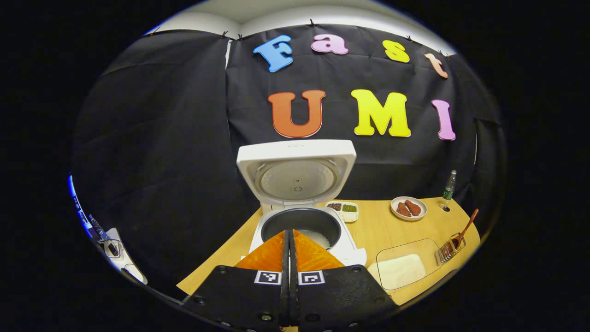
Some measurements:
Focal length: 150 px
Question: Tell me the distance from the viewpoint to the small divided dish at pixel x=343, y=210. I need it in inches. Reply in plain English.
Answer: Approximately 22.2in.

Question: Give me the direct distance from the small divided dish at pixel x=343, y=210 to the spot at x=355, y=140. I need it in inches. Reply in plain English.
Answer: ~15.4in

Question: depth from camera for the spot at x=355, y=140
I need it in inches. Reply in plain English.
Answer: Around 27.2in.

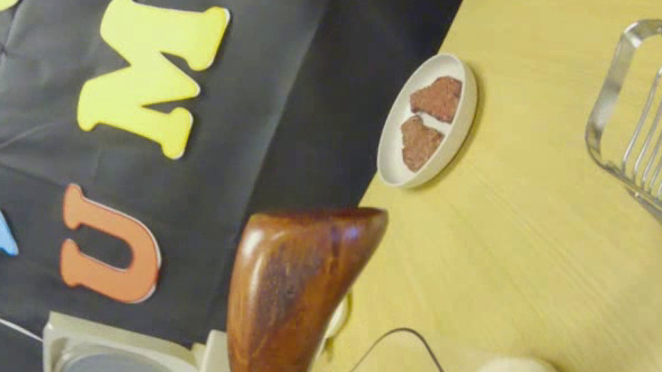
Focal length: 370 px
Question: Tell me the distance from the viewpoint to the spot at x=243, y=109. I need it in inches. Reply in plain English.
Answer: Approximately 27.6in.

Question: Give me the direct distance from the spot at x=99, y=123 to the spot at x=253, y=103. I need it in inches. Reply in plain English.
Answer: ~14.2in

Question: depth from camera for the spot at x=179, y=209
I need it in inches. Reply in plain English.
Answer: Around 29.5in.

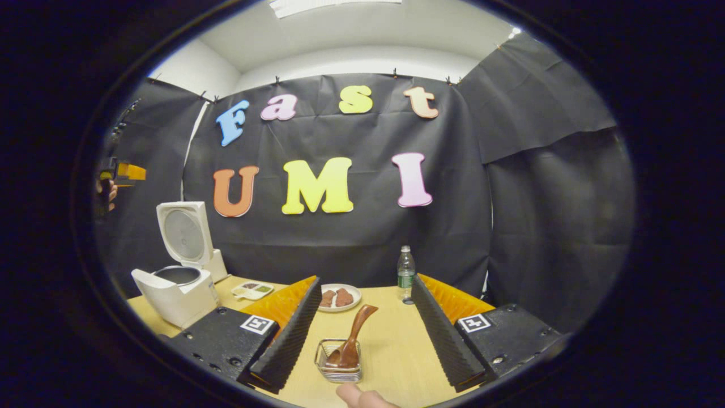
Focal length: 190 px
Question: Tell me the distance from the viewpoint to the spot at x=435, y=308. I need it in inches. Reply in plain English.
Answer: Approximately 3.5in.

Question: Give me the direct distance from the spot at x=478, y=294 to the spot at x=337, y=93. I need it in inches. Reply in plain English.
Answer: ~64.8in

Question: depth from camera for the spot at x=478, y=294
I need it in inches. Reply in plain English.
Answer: Around 31.9in.

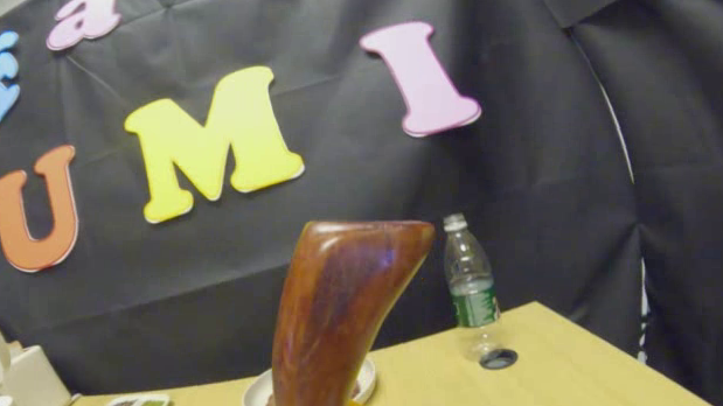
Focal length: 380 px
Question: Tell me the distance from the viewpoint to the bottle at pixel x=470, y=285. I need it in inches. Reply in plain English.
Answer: Approximately 18.9in.

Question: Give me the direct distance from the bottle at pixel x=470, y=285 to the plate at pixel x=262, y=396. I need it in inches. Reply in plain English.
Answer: ~14.5in

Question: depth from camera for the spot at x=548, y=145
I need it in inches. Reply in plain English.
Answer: Around 29.9in.

